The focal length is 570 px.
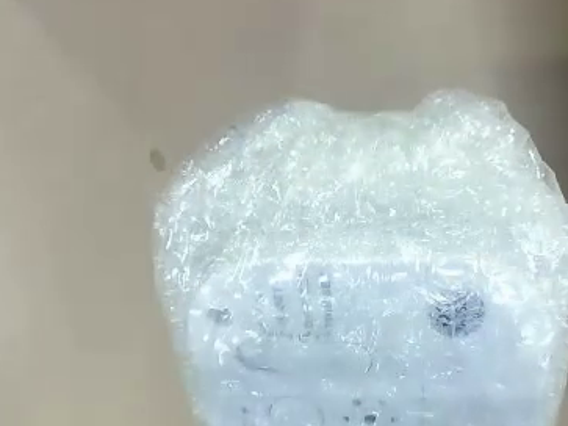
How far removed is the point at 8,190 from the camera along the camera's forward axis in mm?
440

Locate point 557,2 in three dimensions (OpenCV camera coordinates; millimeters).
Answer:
(190, -155, 354)

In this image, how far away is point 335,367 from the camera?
0.096 meters

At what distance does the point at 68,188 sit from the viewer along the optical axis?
0.427 meters

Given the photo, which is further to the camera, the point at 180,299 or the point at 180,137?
the point at 180,137

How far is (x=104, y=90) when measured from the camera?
0.422m

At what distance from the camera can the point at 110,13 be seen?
0.422 meters

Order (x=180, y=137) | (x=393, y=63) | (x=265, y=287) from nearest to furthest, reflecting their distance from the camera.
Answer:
(x=265, y=287)
(x=393, y=63)
(x=180, y=137)

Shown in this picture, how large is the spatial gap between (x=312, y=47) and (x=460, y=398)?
1.087ft

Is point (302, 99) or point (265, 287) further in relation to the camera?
point (302, 99)

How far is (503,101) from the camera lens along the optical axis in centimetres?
36.3

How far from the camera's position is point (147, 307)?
413mm

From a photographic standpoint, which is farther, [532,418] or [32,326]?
[32,326]

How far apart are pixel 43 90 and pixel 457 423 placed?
43.2 cm

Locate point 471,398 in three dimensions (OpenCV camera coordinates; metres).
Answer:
(0.033, 0.033, 0.094)

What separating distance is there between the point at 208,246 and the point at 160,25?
1.171ft

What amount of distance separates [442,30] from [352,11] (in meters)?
0.064

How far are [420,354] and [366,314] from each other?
1.2 cm

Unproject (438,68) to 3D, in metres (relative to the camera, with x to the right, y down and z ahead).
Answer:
(0.104, -0.101, 0.372)

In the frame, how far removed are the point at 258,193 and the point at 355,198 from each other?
0.058 feet

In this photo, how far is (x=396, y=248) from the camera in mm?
87

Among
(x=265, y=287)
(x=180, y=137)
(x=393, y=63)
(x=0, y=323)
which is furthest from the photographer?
(x=0, y=323)

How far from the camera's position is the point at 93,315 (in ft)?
1.385
